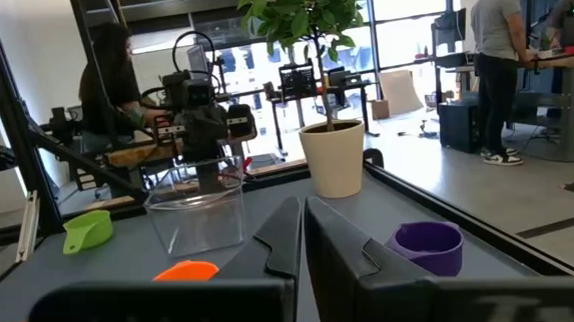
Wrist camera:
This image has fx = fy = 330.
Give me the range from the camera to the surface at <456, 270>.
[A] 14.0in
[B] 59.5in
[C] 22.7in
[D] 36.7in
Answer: A
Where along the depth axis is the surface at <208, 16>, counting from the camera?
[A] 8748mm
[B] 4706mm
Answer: B
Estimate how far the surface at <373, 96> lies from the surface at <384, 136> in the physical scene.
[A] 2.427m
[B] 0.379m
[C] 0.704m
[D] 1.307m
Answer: C
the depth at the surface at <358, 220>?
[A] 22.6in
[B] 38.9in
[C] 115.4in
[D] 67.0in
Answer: A
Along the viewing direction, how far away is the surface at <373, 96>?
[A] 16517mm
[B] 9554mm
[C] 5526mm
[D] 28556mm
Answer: C
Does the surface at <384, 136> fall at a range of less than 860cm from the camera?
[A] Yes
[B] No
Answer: A
